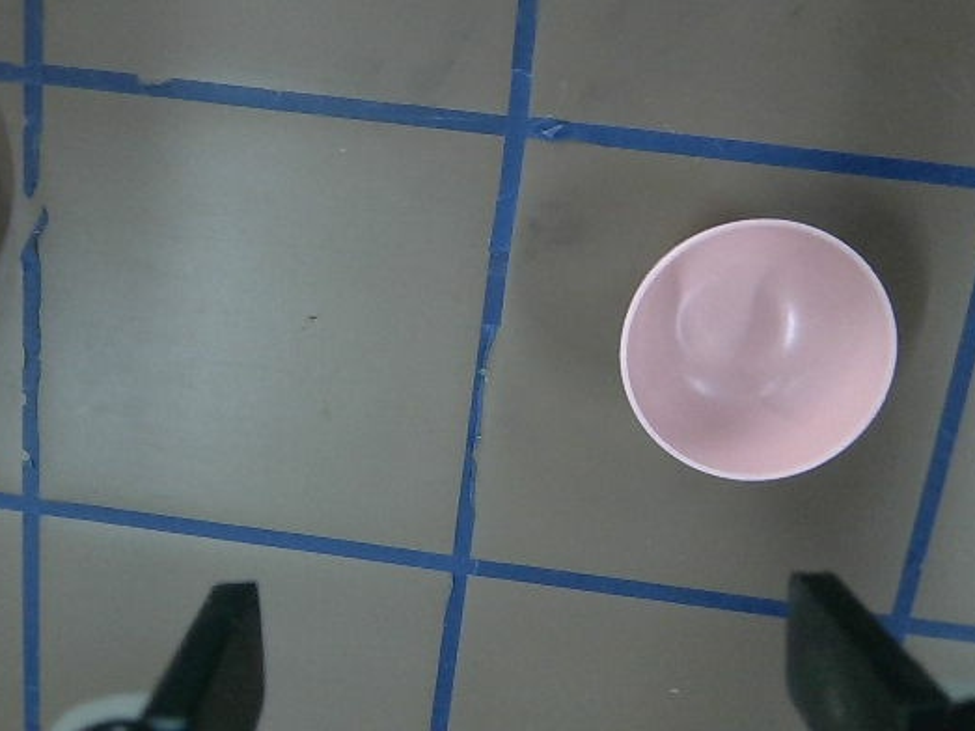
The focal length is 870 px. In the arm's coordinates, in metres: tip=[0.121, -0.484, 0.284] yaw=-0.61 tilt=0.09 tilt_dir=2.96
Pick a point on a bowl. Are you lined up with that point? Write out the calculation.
Bowl: at (757, 349)
Going straight down, the gripper lands at: (527, 320)
Error right in the picture ~ 0.114 m
Error up in the picture ~ -0.017 m
Picture right, in the arm's axes = (cos(yaw), sin(yaw)) = (cos(-0.61), sin(-0.61)) = (0.820, -0.573)
Picture up, in the arm's axes = (-sin(yaw), cos(yaw)) = (0.573, 0.820)
Move = error right * picture right + error up * picture up = 0.114 * (0.820, -0.573) + (-0.017) * (0.573, 0.820) = (0.084, -0.079) m
New position = tip + move = (0.121, -0.484) + (0.084, -0.079) = (0.205, -0.563) m
Length of the move = sqrt(0.084**2 + (-0.079)**2) = 0.115 m
Lined up (within 0.02 m)? 0.115 >= 0.02, so no
